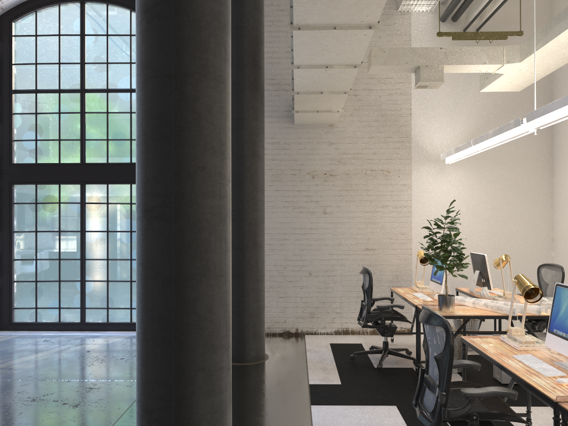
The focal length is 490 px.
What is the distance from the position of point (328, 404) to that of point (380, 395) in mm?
546

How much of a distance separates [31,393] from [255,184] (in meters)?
3.08

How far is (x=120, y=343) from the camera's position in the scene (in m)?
6.56

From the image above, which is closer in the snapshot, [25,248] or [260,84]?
[260,84]

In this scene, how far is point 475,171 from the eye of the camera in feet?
22.9

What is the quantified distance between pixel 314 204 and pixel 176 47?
4.65m

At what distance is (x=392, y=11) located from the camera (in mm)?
7008

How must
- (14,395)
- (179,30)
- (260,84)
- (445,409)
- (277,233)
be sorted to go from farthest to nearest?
(277,233) → (260,84) → (14,395) → (445,409) → (179,30)

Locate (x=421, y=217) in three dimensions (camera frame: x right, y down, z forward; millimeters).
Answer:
(1957, -41, 6985)

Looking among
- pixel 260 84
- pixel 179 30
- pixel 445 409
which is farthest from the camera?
pixel 260 84

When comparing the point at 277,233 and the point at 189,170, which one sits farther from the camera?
the point at 277,233

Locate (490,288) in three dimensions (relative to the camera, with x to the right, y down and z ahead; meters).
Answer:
(2.37, 0.78, 5.65)

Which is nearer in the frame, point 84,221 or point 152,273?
point 152,273

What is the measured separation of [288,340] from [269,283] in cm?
84

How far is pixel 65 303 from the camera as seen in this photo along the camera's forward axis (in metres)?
7.42

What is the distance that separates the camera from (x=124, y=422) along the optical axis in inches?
155

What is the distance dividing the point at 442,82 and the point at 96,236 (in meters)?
5.35

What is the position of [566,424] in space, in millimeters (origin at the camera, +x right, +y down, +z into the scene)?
(1349, 974, 2347)

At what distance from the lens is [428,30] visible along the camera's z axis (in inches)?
275

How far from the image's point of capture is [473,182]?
6973 millimetres

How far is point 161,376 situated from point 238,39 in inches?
166

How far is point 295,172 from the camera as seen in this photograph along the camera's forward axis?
703 cm

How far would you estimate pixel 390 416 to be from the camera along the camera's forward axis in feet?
13.3
